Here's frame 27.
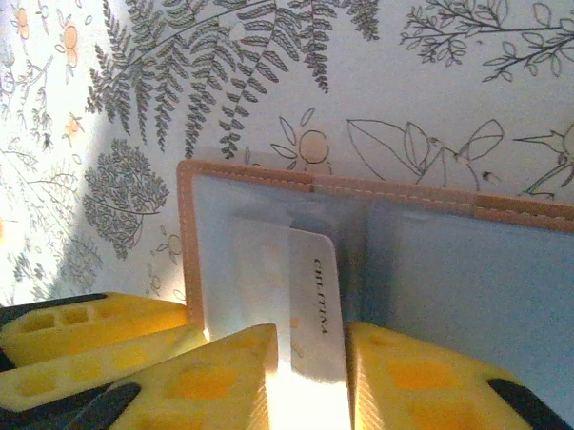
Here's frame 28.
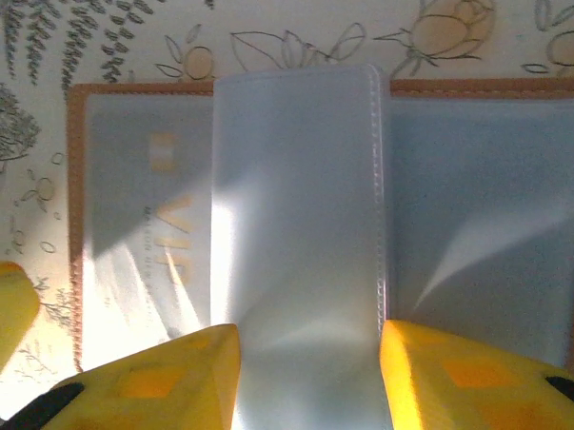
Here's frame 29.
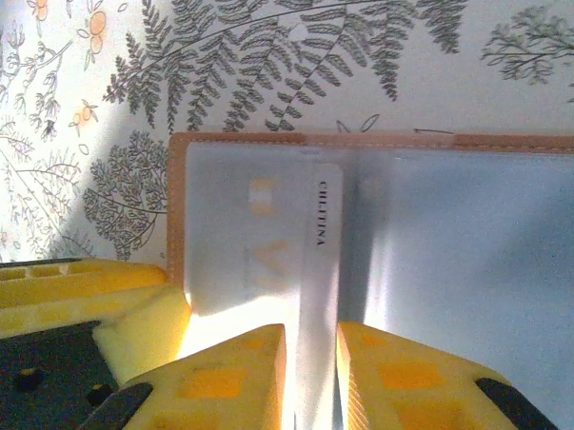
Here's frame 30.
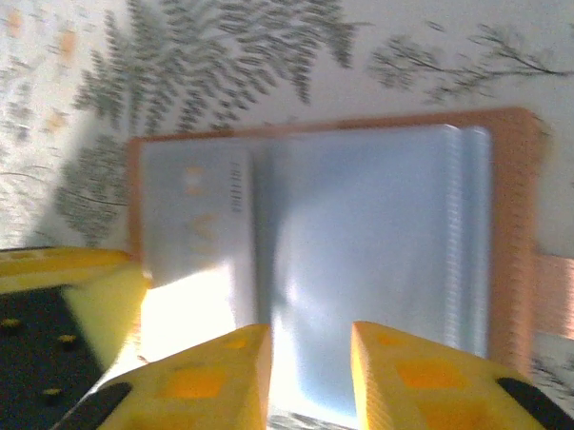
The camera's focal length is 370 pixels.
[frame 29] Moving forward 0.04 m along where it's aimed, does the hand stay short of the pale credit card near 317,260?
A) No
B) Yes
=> A
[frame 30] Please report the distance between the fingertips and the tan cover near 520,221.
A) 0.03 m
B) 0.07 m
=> B
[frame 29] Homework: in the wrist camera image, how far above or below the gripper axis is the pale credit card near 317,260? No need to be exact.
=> up by 0.01 m
